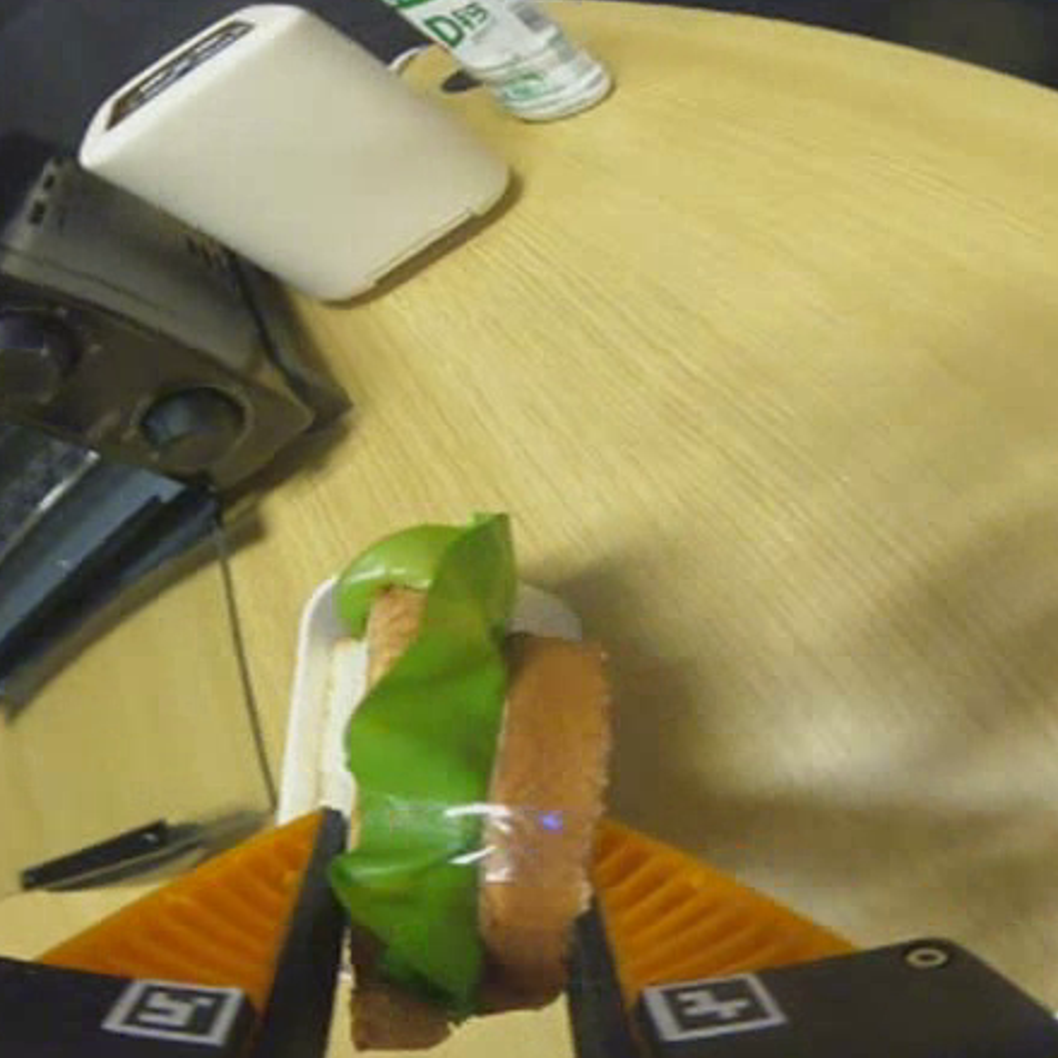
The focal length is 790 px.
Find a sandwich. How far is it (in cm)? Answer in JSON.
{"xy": [455, 922], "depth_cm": 10.3}
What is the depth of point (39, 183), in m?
0.229
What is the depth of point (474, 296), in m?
0.316
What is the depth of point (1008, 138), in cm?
19.4
